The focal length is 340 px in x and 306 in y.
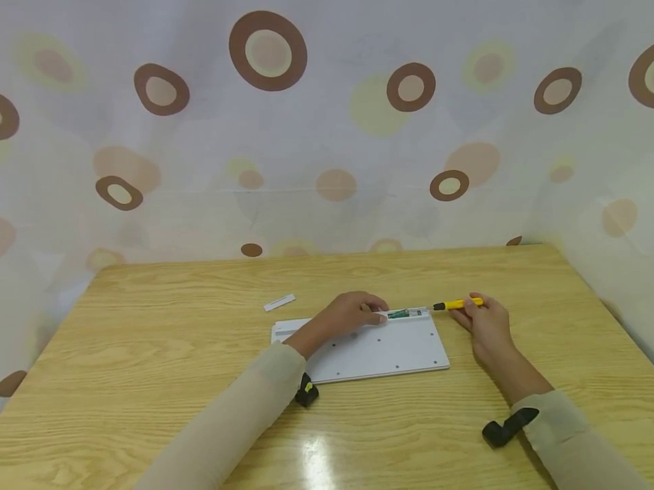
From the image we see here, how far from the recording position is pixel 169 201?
63.7 centimetres

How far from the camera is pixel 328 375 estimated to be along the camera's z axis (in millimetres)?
514

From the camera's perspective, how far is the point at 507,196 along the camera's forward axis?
0.640 m

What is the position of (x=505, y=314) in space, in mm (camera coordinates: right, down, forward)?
(280, 122, 503)

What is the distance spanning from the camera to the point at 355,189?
24.71 inches

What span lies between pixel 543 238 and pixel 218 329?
715 millimetres

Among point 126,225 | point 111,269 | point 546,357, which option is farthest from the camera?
point 111,269

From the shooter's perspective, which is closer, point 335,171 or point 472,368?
point 472,368

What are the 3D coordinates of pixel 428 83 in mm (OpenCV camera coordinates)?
(153, -268, 492)

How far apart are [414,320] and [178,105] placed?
1.712 feet

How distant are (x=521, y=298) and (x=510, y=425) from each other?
0.275 metres

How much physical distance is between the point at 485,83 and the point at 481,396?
52.3 centimetres

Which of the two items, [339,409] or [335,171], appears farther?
[335,171]

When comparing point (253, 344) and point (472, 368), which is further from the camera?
point (253, 344)

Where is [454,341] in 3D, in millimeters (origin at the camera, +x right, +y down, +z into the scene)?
(214, 180, 544)

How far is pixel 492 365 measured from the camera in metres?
0.470

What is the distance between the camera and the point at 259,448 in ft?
1.503

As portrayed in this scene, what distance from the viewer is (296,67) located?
1.565ft

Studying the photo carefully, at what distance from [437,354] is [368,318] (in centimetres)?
12.8

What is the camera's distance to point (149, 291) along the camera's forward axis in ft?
2.257

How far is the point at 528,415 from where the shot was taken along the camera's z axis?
40.3cm

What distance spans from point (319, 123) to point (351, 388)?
45.5 cm

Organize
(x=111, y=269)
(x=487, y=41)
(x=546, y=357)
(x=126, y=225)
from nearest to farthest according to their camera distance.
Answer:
(x=487, y=41), (x=546, y=357), (x=126, y=225), (x=111, y=269)
